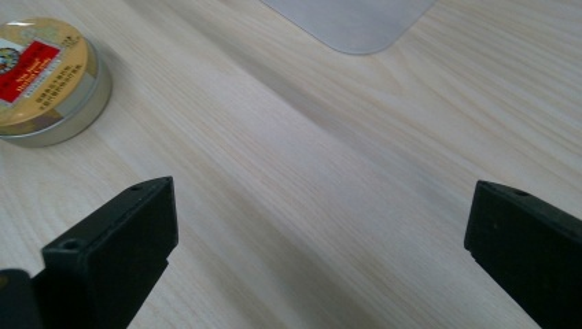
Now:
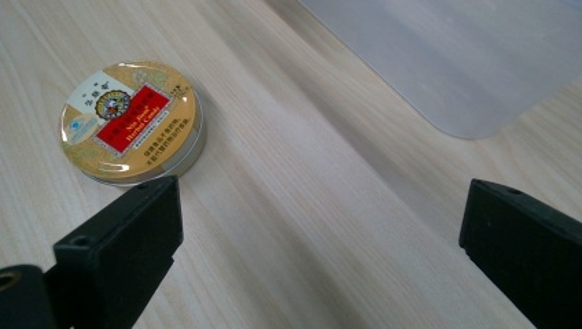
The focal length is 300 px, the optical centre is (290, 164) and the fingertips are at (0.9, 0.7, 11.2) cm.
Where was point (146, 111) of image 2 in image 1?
[36, 63]
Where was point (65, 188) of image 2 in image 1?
out of view
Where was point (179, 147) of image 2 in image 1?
[72, 90]
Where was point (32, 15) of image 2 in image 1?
out of view
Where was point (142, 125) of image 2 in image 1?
[32, 76]
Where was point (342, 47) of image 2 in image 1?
out of view
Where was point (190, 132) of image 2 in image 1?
[82, 75]
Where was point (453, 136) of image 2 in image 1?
[350, 54]
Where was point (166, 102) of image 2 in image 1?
[57, 52]
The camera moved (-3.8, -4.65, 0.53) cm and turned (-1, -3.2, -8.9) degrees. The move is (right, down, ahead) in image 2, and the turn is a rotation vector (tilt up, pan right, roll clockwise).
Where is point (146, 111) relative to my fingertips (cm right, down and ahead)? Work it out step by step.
Match in image 1: (36, 63)
Lens distortion: small
With the camera's turn undone = (36, 63) rotated by (1, 3.2, 8.9) degrees = (80, 26)
Disparity in y = 26 - 111 = -85 px
Pixels from centre = 26 - 164 = -138 px
Depth = (focal length × move down - pixels from centre × move ahead) / disparity = (300 × (-4.65) - (-138) × 0.53) / (-85) = (-1395 - (-73.14)) / (-85) = -1321.86 / (-85) = 15.6 cm
Right of the camera = (x - centre x) × depth / focal length = (146 - 290) × 15.6 / 300 = -7.5 cm
Down from the camera = (y - centre y) × depth / focal length = (111 - 164) × 15.6 / 300 = -2.8 cm
From the fingertips = (right, down, depth) - fingertips = (-7.5, -2.8, 15.6) - (0.9, 0.7, 11.2) = (-8.4, -3.5, 4.4) cm
Between the fingers? no
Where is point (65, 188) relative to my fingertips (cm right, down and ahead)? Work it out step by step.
Match in image 1: out of view, so can't triangulate
Estimated depth ≈ 16.3 cm
Right of the camera ≈ -12.4 cm
Down from the camera ≈ 1.3 cm
From the fingertips = (right, down, depth) - fingertips = (-12.4, 1.3, 16.3) - (0.9, 0.7, 11.2) = (-13.3, 0.6, 5.1) cm
Between the fingers? no
